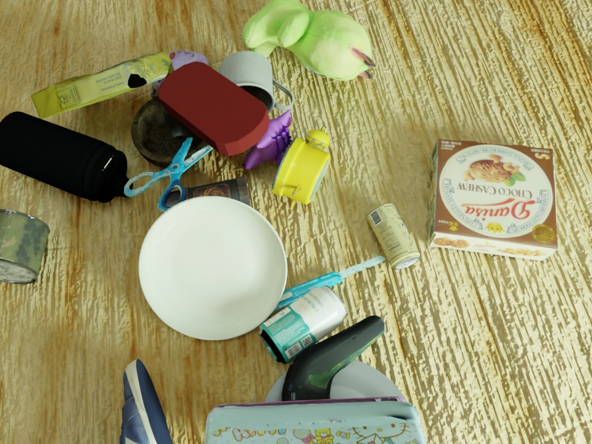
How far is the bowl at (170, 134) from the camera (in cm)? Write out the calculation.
Opposite edges: (139, 108), (189, 157)
Actual size parallel to the image plane ≈ 10.1 cm
Size in the image = √((189 - 139)² + (157 - 108)²) = 70 px
Focal length ≈ 570 px
Distance = focal length × actual size / size in the image = 570 × 10.1 / 70 = 82.2 cm
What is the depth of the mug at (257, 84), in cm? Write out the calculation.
Opposite edges: (228, 55), (292, 106)
Actual size parallel to the image plane ≈ 12.1 cm
Size in the image = √((292 - 228)² + (106 - 55)²) = 82 px
Distance = focal length × actual size / size in the image = 570 × 12.1 / 82 = 84.1 cm
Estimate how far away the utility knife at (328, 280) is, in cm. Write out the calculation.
Opposite edges: (278, 303), (382, 256)
Actual size parallel to the image plane ≈ 14.6 cm
Size in the image = √((382 - 278)² + (303 - 256)²) = 114 px
Distance = focal length × actual size / size in the image = 570 × 14.6 / 114 = 73.0 cm
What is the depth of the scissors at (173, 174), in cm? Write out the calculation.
Opposite edges: (134, 196), (207, 145)
Actual size parallel to the image plane ≈ 11.8 cm
Size in the image = √((207 - 134)² + (196 - 145)²) = 89 px
Distance = focal length × actual size / size in the image = 570 × 11.8 / 89 = 75.6 cm
